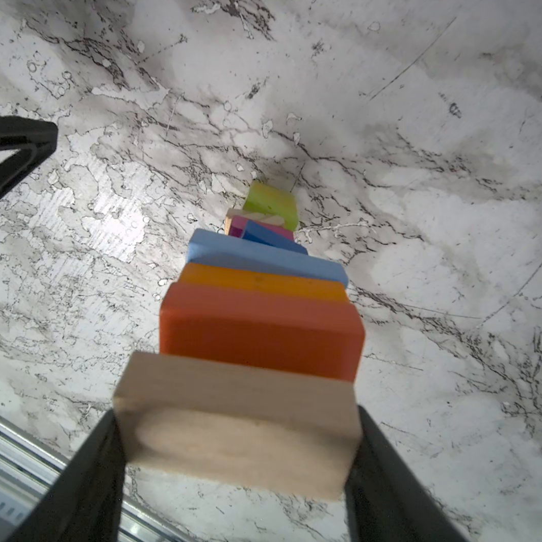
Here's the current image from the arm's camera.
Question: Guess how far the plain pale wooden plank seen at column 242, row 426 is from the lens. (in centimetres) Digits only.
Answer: 8.0

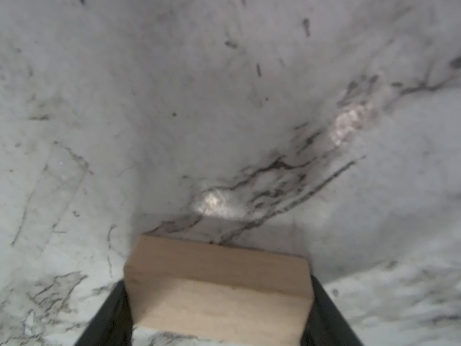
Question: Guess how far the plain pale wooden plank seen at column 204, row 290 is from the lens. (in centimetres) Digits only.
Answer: 8.0

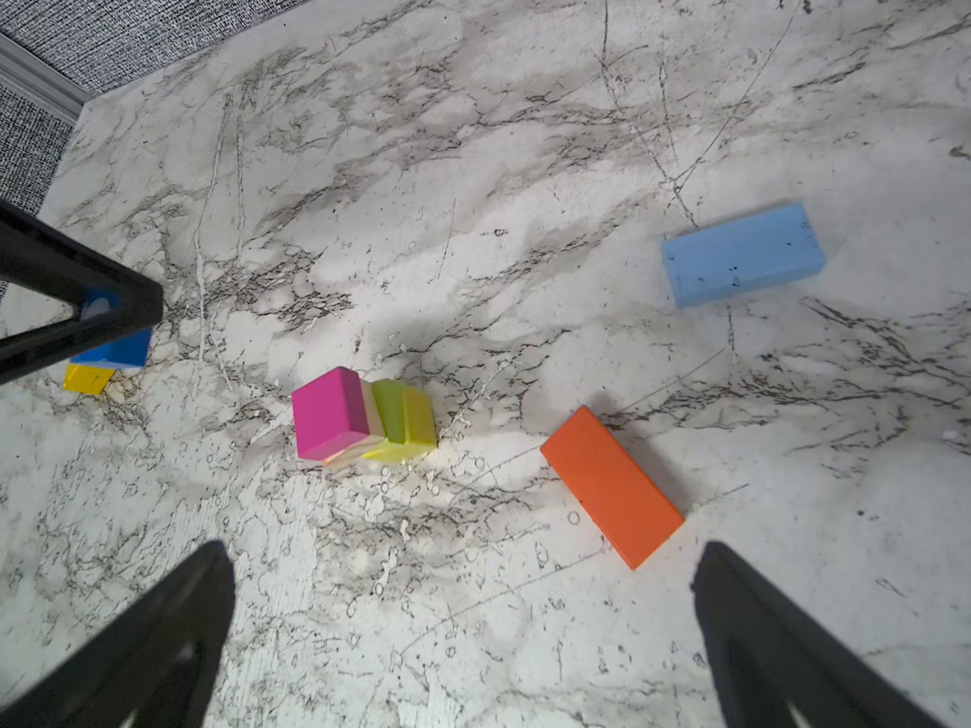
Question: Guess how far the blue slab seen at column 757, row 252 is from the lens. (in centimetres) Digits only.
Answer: 21.2

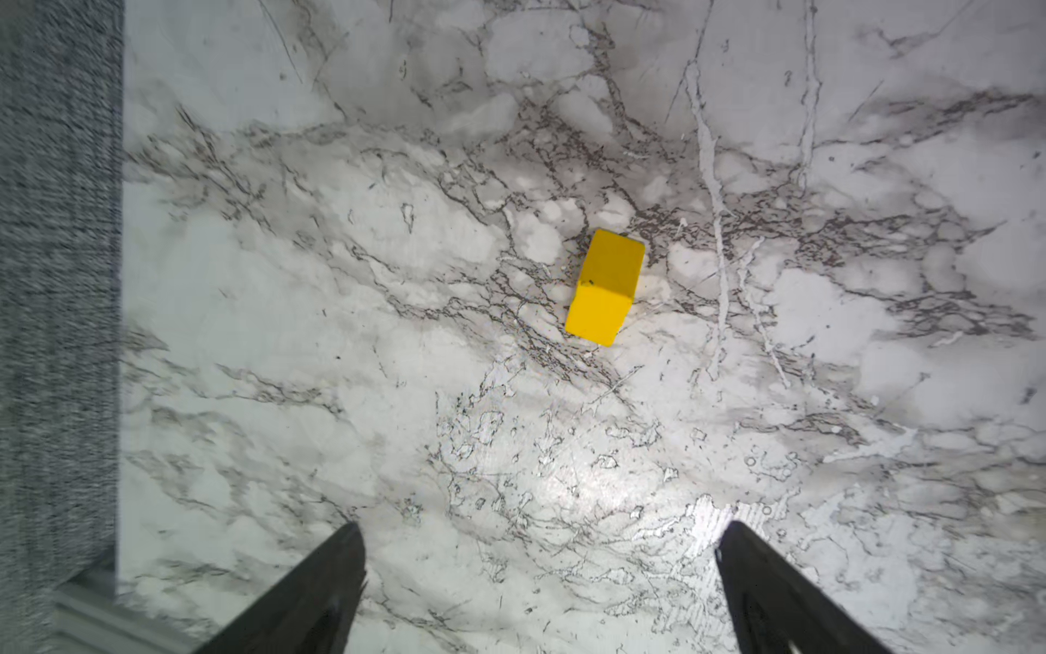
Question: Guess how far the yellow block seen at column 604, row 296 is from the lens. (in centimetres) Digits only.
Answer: 18.6

